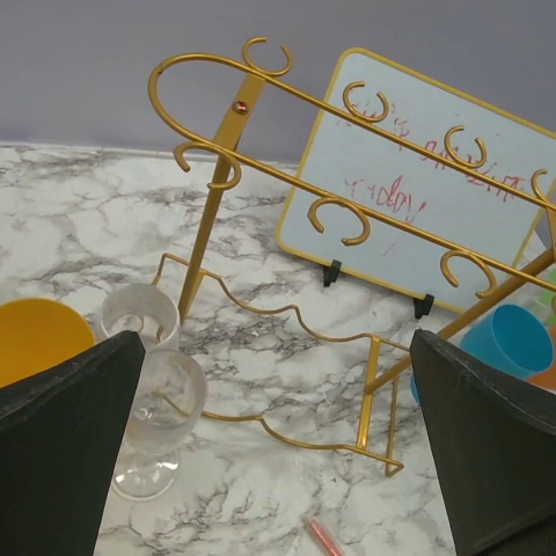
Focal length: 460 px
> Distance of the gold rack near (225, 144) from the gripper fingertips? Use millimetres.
approx 142mm
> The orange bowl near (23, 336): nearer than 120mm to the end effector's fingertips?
no
